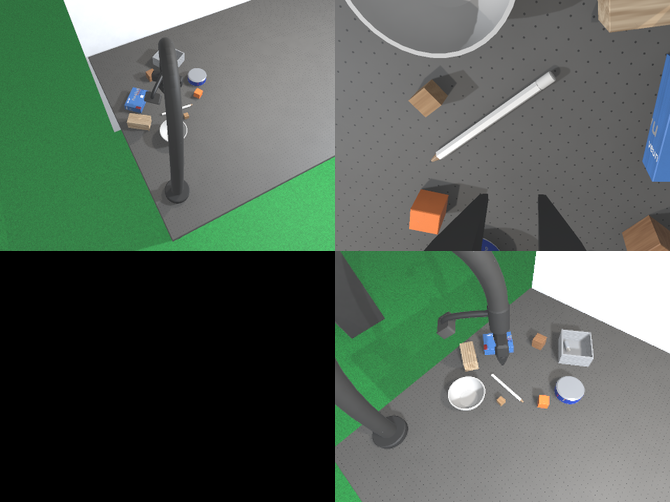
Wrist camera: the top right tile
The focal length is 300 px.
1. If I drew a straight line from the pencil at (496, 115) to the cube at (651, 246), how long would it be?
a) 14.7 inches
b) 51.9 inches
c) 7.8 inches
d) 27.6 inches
c
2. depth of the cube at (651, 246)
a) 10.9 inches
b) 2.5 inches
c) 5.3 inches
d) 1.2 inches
a
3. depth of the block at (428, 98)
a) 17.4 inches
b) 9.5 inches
b
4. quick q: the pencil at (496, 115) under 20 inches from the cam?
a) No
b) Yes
b
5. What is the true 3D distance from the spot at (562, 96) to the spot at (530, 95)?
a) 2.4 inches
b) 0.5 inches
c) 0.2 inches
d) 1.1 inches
d
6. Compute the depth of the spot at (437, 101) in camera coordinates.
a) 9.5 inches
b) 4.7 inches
a
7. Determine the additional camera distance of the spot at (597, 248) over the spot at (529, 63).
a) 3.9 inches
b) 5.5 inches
a
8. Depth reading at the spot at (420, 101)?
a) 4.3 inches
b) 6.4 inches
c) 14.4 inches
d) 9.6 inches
d
